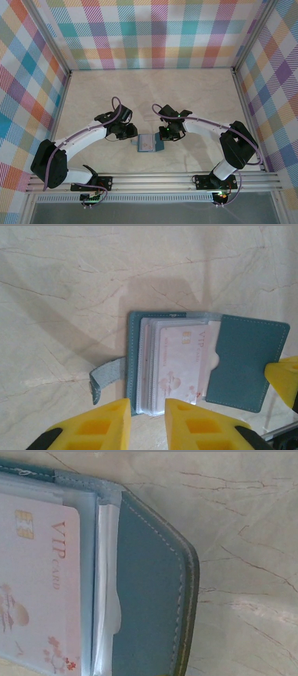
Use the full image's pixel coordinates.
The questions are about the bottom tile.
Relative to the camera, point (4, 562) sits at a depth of 15 centimetres.
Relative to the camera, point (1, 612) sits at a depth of 16 centimetres.
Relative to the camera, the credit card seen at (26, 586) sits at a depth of 15 centimetres.
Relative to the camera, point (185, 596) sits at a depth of 9 centimetres.
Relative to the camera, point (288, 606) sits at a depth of 11 centimetres.
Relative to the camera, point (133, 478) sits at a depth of 12 centimetres.
